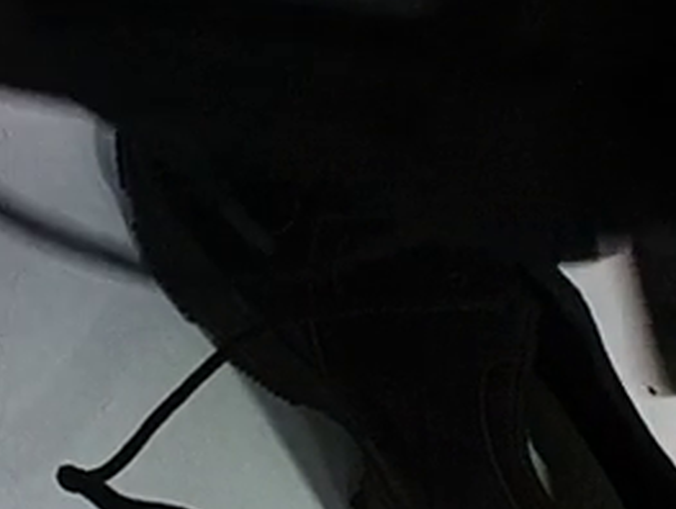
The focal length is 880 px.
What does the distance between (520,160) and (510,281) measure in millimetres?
180

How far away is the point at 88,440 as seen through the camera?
284mm

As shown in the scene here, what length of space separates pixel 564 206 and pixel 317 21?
2.9 centimetres

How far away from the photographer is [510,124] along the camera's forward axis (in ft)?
0.26

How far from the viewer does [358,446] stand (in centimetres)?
29.3

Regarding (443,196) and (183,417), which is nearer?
(443,196)

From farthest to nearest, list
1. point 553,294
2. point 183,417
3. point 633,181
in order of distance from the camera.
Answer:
1. point 183,417
2. point 553,294
3. point 633,181

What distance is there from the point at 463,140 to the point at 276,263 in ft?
0.66

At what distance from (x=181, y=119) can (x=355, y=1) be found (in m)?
0.02

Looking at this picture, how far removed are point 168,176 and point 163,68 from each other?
0.704 feet

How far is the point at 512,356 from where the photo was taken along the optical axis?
250 mm

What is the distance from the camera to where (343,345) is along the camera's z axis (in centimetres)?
26.9

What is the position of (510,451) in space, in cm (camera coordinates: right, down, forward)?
(5.0, 5.6, 24.4)

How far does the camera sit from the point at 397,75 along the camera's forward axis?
0.08 metres

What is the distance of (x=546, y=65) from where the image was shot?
2.91 inches

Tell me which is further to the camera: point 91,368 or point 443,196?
point 91,368

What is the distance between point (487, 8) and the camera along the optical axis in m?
0.07

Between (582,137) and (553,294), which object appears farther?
(553,294)

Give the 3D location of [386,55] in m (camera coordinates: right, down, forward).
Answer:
(0.005, -0.019, 0.081)

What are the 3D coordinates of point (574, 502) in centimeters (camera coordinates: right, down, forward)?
(8.2, 8.4, 28.5)

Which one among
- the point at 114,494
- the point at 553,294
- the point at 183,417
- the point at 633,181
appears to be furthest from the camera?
the point at 183,417

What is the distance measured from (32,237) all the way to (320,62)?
0.25 metres

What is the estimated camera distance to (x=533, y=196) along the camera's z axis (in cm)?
8.1
